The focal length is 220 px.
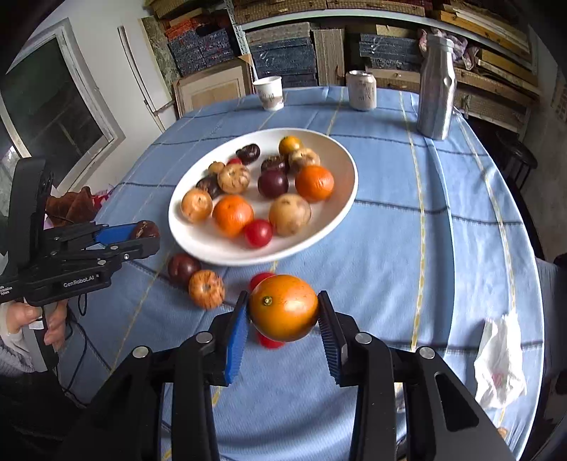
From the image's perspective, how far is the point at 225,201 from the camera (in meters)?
0.233

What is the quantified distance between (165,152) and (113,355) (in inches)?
19.27

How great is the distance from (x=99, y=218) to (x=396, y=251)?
0.606m

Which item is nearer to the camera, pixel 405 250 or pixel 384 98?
pixel 405 250

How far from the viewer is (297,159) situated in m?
0.275

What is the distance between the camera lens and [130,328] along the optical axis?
0.731 feet

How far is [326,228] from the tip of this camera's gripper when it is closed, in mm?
99

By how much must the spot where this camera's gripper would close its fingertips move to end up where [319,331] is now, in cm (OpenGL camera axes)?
(3.0, -4.5, -5.8)

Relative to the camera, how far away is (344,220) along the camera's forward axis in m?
0.253

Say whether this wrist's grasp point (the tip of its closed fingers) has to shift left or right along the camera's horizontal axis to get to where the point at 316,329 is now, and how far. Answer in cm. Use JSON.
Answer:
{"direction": "right", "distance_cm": 2.8}

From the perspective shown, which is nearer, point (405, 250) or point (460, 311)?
point (460, 311)

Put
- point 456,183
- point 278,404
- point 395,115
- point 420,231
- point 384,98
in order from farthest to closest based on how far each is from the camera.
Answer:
point 384,98
point 395,115
point 456,183
point 420,231
point 278,404

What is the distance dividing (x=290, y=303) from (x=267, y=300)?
0.011m

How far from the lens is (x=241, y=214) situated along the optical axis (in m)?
0.232

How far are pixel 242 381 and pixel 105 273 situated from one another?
0.151 meters

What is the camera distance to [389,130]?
1.141 feet

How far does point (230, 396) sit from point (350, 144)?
39.3cm

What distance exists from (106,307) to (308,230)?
33.2 cm

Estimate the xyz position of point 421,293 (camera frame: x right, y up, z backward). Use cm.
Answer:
(13.5, -5.1, -18.2)

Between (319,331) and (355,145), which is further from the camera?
(355,145)

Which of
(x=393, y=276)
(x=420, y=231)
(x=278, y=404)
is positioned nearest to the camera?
(x=278, y=404)

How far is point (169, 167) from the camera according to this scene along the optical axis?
426 mm

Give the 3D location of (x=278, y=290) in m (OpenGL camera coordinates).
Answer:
(-0.003, -0.023, -0.101)

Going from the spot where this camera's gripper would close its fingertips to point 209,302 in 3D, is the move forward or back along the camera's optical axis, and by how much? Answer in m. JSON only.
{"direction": "forward", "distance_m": 0.075}

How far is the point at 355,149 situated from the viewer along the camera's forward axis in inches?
12.91

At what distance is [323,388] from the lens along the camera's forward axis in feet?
0.514

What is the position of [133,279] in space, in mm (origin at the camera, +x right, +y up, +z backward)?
(-227, -57, -267)
